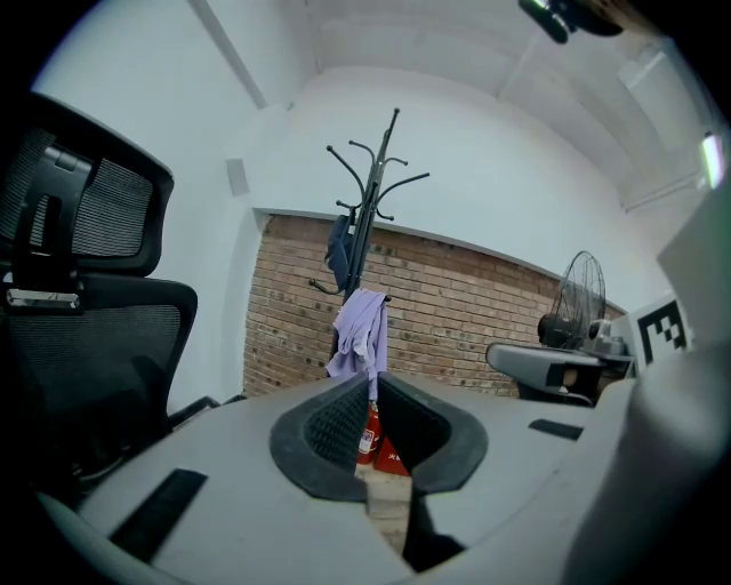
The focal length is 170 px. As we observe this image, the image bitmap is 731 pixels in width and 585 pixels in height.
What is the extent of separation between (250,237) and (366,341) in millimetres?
1012

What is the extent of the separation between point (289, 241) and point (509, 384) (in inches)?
69.84

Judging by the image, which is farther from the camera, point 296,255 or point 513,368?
point 296,255

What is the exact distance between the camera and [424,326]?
0.959m

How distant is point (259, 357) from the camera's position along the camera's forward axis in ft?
3.319

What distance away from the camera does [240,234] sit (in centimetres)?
87.1

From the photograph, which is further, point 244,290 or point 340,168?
point 244,290

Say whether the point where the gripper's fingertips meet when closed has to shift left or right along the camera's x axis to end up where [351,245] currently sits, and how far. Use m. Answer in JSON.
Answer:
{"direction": "left", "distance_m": 0.066}

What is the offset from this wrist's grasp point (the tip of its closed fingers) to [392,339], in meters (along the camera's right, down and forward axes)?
(0.130, 0.233, 0.856)

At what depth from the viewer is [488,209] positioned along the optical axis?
31.82 inches

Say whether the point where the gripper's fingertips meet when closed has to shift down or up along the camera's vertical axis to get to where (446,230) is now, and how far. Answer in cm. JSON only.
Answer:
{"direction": "up", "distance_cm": 36.7}

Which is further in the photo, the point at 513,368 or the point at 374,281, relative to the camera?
the point at 374,281

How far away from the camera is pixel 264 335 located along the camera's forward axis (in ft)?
3.324

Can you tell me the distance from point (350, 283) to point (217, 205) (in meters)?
0.959

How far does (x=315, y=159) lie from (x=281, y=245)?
22.63 inches

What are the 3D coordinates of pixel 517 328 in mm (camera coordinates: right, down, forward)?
(991, 253, 919)

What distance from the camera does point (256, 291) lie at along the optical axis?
3.371 ft

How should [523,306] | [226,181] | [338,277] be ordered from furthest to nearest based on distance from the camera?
1. [523,306]
2. [226,181]
3. [338,277]

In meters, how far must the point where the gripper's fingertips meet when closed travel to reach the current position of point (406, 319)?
0.889

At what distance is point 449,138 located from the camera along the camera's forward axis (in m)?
0.826

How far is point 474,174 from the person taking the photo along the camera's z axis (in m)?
0.815

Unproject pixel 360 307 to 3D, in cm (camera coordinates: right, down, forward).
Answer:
(-2.4, 5.2, 50.3)

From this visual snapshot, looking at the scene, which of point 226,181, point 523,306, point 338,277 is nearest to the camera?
point 338,277

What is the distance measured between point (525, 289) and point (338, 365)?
1251 mm

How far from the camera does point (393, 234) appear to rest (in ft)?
3.243

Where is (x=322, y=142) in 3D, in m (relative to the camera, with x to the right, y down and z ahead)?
(-0.285, -0.926, 0.862)

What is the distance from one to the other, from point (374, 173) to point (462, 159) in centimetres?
70.3
